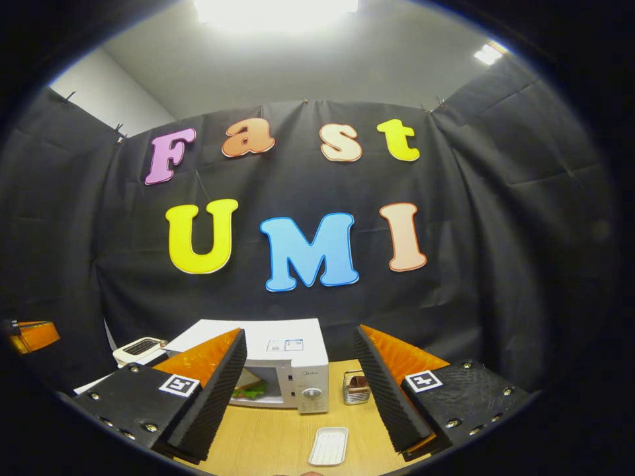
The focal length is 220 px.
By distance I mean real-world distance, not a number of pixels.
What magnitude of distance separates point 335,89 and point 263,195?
160.6cm

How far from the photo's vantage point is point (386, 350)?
10.9 cm

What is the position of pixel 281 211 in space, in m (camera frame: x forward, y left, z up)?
(0.784, 0.135, 0.115)

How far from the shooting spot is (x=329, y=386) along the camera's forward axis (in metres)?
0.523

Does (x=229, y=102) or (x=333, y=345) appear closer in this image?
(x=333, y=345)

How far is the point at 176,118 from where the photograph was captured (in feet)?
5.011

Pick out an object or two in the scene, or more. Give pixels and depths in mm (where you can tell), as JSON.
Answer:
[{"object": "small white ribbed tray", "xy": [329, 445]}, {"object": "bread-and-lettuce sandwich", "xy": [249, 387], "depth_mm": 424}, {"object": "boxy white microwave oven", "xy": [284, 370], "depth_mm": 383}, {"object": "pale wooden table", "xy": [268, 443]}]

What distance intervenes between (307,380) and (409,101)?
5.504 ft

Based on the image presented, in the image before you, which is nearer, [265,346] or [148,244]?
[265,346]

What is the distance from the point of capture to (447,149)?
33.04 inches

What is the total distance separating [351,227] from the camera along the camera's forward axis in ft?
2.672

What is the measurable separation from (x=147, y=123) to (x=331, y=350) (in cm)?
246.1

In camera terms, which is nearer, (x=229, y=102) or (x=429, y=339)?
(x=429, y=339)

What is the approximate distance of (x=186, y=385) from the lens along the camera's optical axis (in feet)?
0.177

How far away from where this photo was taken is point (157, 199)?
2.256 ft

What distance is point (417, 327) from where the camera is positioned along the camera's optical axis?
2.453ft

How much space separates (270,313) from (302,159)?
0.703 metres

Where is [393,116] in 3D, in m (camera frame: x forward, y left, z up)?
(0.898, -0.427, 0.735)
